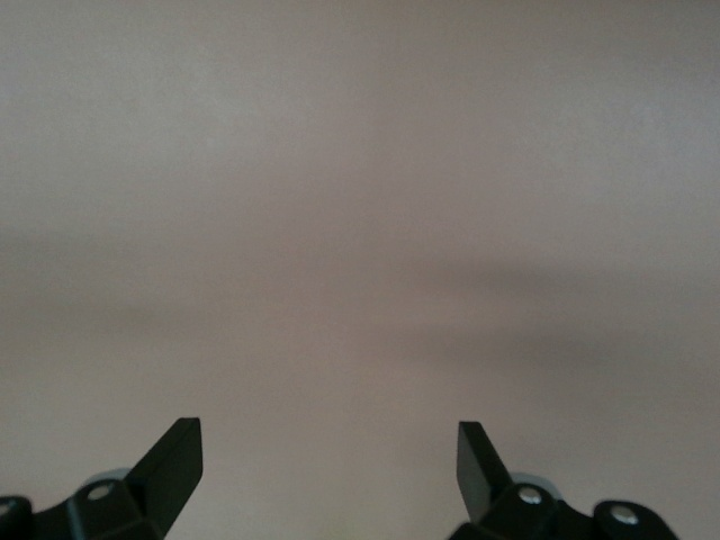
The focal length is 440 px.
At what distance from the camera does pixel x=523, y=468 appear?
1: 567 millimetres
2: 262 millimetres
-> 1
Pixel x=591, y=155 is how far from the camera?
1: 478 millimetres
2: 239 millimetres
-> 1
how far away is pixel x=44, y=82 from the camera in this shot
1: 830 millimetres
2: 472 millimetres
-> 2
